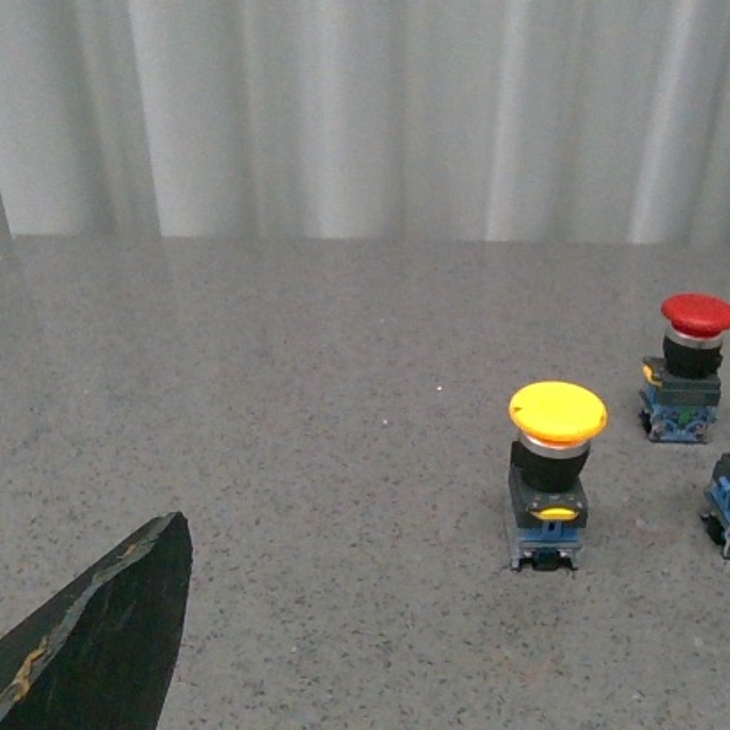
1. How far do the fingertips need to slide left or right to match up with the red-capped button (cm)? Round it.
14 cm right
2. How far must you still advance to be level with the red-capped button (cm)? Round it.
25 cm
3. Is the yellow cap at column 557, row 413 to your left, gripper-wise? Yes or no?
No
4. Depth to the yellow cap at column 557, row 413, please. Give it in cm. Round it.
28 cm
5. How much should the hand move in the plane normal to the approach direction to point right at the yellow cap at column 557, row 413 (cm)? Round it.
5 cm right, then 8 cm down
